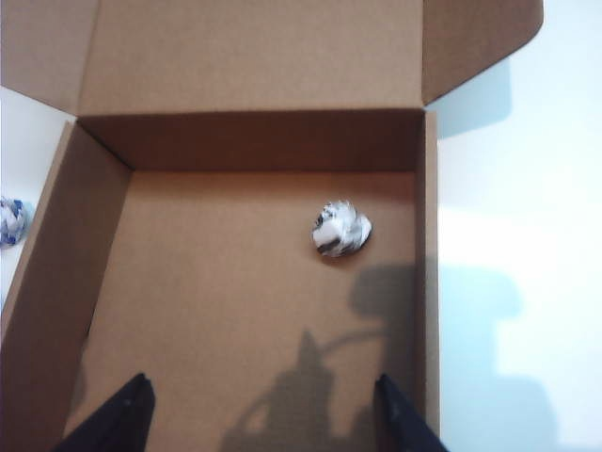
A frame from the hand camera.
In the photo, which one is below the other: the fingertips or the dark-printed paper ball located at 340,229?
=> The fingertips
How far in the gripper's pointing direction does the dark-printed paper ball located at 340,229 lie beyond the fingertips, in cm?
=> 13.5 centimeters
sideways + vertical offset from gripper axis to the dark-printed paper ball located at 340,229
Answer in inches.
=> Right: 1.0 inches, down: 1.6 inches
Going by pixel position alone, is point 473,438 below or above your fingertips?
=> Below
